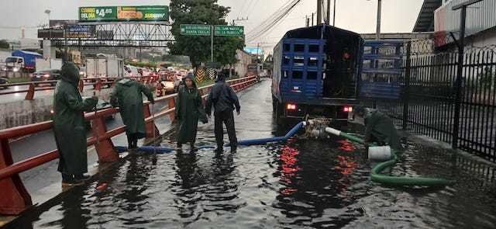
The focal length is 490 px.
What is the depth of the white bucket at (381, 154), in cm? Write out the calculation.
Endpoints: (367, 153), (391, 153)
Actual span ≈ 43.0 cm
Span in the image = 391 - 367 = 24 px
Distance from the camera = focal length · actual span / span in the image = 490 · 43.0 / 24 = 877.9 cm
